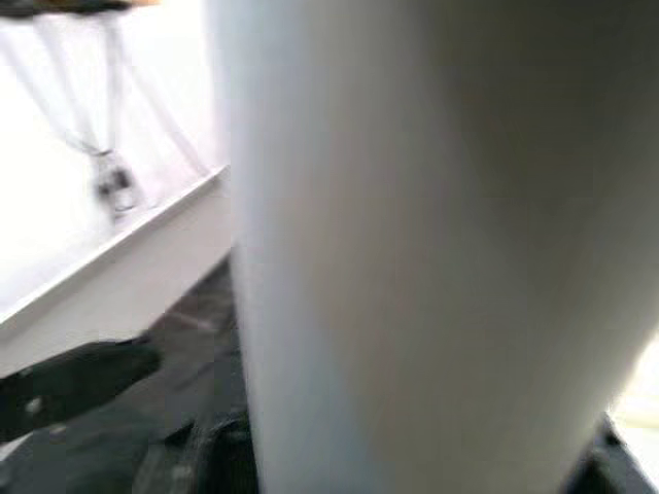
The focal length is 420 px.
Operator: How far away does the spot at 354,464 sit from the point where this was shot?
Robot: Measured from the camera, the spot at 354,464 is 64 millimeters away.
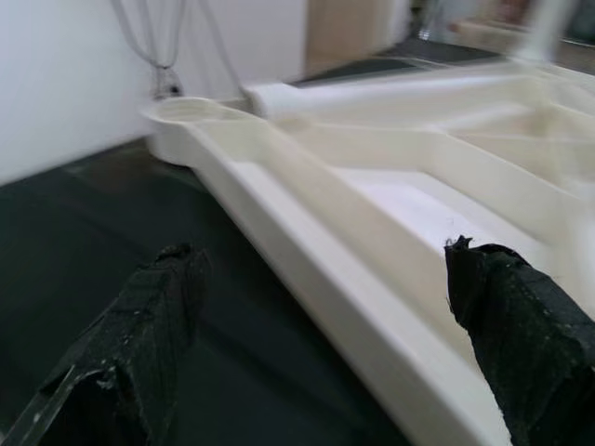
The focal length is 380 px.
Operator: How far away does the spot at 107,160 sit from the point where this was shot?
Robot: Measured from the camera, the spot at 107,160 is 234 millimeters away.
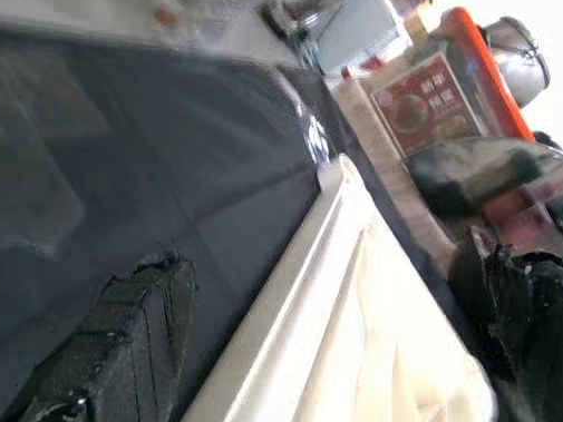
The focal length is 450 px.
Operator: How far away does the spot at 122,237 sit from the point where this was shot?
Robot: Measured from the camera, the spot at 122,237 is 218 millimeters away.
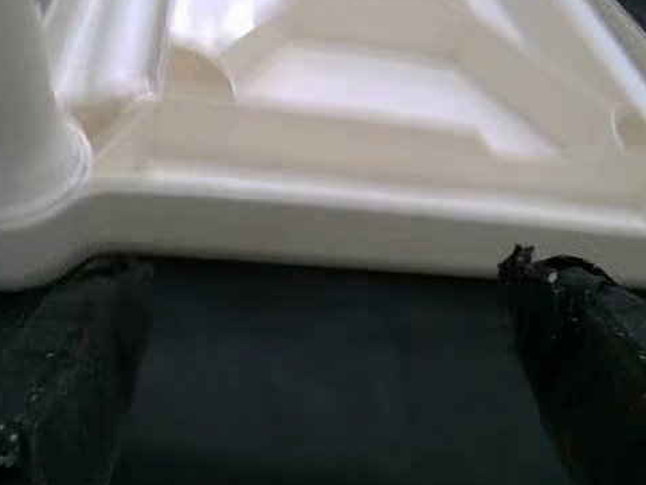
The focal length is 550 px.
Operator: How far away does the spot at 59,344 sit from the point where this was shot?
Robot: Measured from the camera, the spot at 59,344 is 65 millimeters away.
